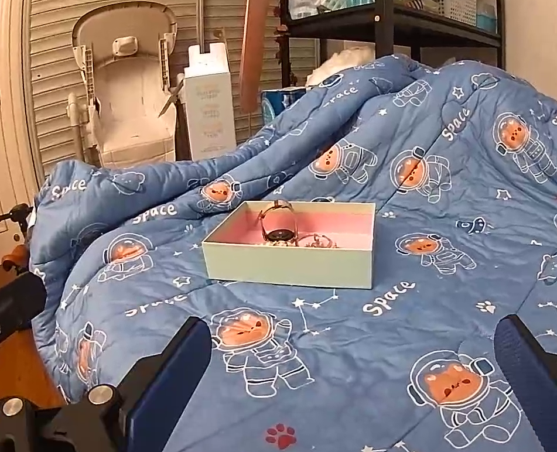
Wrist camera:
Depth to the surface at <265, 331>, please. 332mm or so.
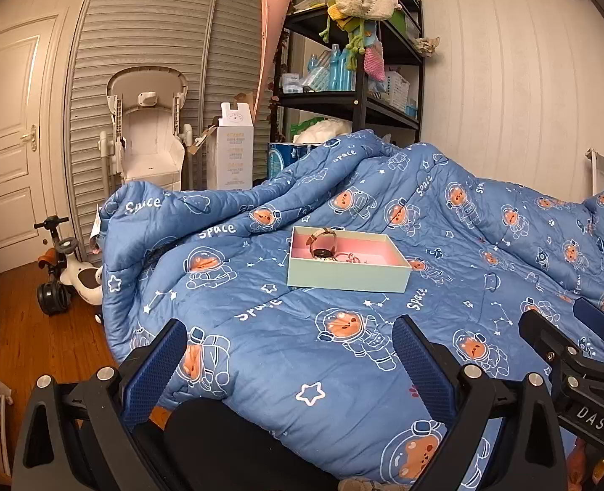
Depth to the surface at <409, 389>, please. 219mm or so.
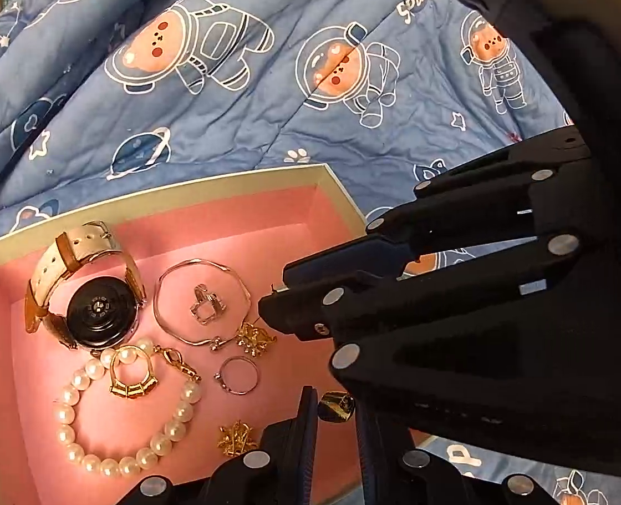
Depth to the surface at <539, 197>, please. 72mm or so.
